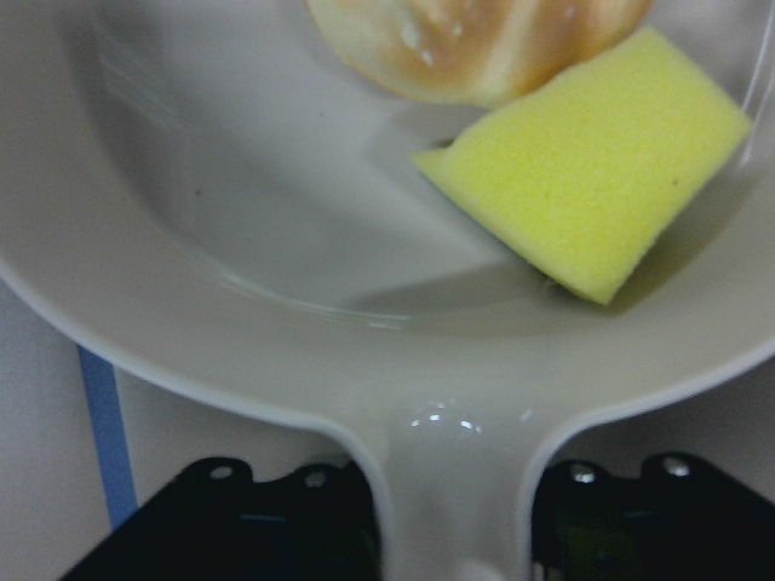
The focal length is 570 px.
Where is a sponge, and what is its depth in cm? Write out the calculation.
Pixel: (579, 170)
Edges: (503, 239), (667, 41)
Size in pixels = √((667 − 503)² + (239 − 41)²) = 257 px
Physical size ≈ 6.3 cm
Distance = focal length × physical size / size in pixels = 570 × 6.3 / 257 = 14.0 cm
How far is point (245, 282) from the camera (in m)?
0.166
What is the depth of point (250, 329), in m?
0.155
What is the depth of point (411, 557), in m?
0.115
